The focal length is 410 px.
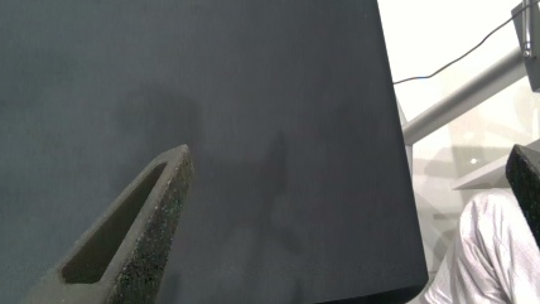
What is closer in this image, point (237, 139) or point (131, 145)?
point (131, 145)

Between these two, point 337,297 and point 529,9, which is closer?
point 337,297

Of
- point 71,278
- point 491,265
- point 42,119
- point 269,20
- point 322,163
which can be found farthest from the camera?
point 491,265

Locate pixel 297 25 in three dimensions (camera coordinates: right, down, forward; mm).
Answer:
(29, -128, 425)

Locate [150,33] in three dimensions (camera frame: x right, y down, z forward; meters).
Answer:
(-0.104, -0.104, 0.380)

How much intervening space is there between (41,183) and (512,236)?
0.696 meters

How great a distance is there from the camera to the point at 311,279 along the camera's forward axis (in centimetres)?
34.7

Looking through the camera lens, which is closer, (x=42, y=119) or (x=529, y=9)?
(x=42, y=119)

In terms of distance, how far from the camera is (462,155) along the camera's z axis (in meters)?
1.291

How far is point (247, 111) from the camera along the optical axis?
38.1 cm

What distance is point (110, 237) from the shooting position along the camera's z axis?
9.0cm

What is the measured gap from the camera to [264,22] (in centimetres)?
41.6

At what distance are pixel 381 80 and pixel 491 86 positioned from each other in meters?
0.462

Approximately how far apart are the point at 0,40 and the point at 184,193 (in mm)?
306

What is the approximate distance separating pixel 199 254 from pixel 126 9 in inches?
8.80

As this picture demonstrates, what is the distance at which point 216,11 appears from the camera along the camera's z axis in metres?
0.405

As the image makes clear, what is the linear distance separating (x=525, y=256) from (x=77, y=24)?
2.370 ft

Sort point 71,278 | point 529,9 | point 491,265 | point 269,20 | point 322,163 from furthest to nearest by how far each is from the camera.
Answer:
point 491,265 → point 529,9 → point 269,20 → point 322,163 → point 71,278

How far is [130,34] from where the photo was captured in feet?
1.228

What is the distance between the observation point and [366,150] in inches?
15.81

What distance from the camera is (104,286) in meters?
0.076

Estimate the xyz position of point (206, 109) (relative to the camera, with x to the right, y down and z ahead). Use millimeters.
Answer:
(-55, -37, 370)

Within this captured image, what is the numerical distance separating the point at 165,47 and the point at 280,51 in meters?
0.107
